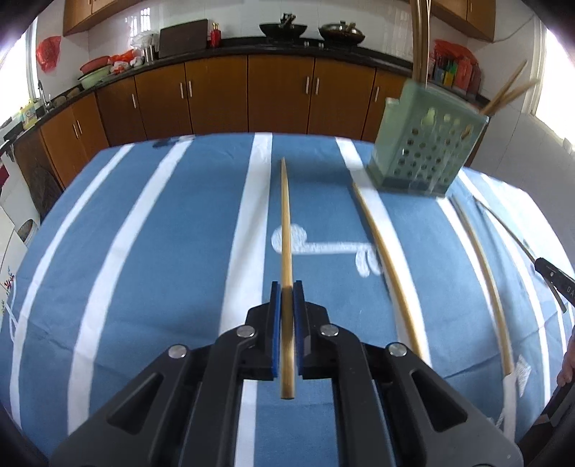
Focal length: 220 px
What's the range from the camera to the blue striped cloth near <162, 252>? 177 millimetres
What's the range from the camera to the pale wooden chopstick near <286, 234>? 154 millimetres
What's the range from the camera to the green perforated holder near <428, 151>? 209 millimetres
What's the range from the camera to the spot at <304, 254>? 187 millimetres
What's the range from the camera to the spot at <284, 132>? 1321 millimetres
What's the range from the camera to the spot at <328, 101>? 1154 millimetres
